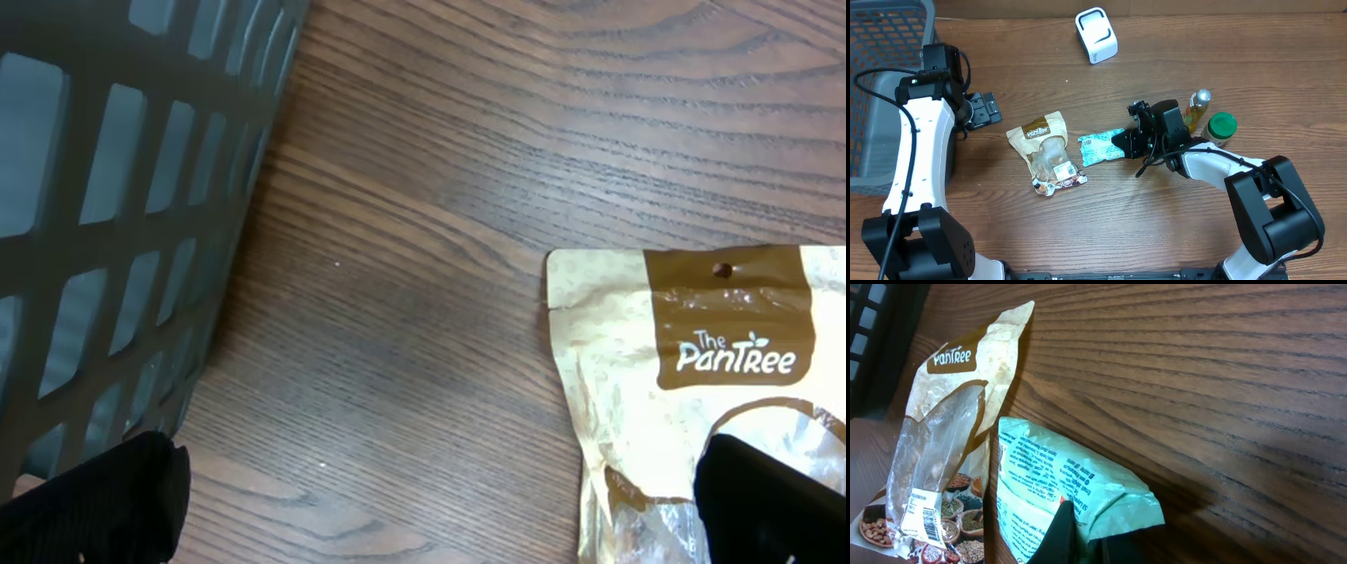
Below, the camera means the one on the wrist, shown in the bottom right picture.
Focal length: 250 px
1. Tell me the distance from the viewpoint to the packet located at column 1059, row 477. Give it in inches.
About 3.9 in
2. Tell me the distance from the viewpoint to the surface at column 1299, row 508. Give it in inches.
About 3.5 in
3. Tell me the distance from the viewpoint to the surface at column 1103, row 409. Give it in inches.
About 5.8 in
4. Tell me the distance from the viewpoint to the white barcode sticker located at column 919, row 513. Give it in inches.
About 7.1 in
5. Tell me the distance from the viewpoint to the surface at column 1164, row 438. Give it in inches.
About 4.9 in
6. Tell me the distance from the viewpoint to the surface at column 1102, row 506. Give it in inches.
About 3.0 in
